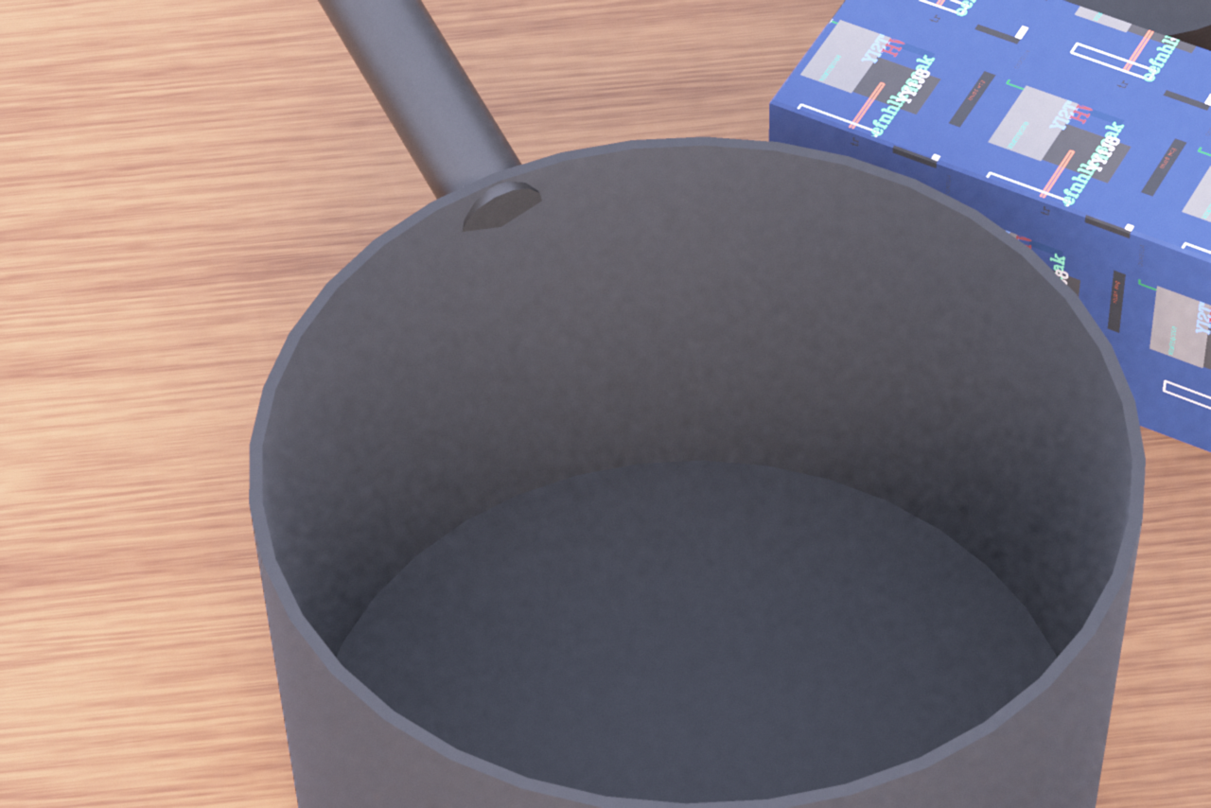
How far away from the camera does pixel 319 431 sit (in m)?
1.00

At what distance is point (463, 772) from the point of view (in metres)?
0.89

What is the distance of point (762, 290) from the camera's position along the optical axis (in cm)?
104.2

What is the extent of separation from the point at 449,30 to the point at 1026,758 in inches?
14.55

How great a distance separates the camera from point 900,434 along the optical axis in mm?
1059

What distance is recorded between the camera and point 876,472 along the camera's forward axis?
107.4 cm

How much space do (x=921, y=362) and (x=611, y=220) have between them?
0.276 feet

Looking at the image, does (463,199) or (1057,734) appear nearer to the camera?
(1057,734)

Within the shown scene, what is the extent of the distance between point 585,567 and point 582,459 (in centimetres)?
3.2

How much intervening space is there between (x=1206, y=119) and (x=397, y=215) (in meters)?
0.23

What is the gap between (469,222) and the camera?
100.4cm

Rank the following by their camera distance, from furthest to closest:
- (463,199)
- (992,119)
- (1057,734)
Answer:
1. (992,119)
2. (463,199)
3. (1057,734)

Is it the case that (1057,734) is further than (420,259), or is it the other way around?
(420,259)

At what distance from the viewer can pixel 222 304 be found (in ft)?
3.72

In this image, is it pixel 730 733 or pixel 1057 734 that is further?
pixel 730 733

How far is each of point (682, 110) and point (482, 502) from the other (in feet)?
0.52

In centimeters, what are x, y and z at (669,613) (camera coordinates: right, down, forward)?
(1.6, 5.2, 105.6)

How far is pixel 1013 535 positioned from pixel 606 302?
11.6cm

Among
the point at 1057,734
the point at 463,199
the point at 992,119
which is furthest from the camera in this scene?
the point at 992,119

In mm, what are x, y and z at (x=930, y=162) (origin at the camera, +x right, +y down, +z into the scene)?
(82, -61, 1070)

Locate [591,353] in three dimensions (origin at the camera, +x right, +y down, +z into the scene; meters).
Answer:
(-0.003, -0.013, 1.056)

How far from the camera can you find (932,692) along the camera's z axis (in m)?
1.04

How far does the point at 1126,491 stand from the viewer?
3.118 feet
